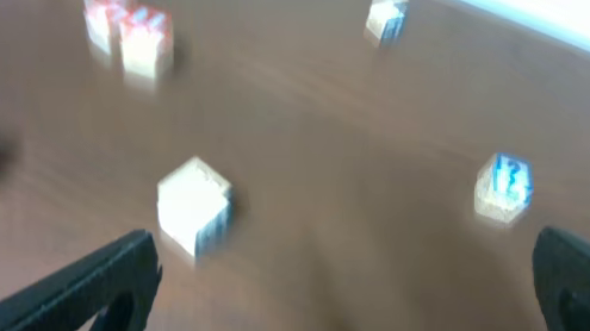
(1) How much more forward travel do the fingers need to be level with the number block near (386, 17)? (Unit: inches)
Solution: about 14.8 inches
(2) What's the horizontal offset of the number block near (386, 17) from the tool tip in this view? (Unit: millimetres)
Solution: right by 51 millimetres
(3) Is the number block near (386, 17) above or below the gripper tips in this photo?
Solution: above
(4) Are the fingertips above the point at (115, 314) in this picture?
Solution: yes
